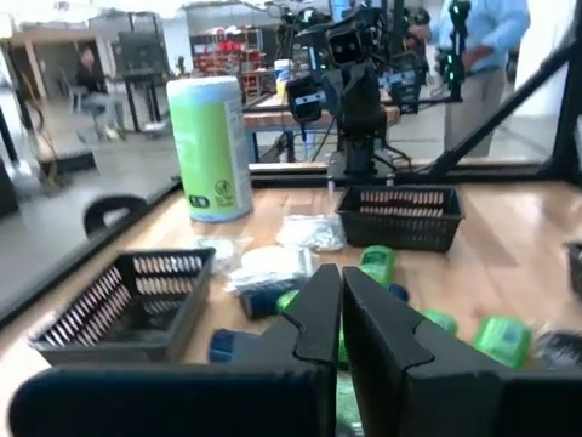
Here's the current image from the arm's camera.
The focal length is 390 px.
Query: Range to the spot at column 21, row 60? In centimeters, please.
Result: Around 439 cm
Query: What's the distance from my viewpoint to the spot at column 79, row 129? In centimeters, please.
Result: Around 474 cm
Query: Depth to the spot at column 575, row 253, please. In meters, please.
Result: Around 0.36 m
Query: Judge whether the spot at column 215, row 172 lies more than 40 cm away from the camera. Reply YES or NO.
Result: YES
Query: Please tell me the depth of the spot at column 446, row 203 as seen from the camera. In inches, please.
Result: Around 22 in
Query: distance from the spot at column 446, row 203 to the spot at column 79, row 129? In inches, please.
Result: Around 201 in
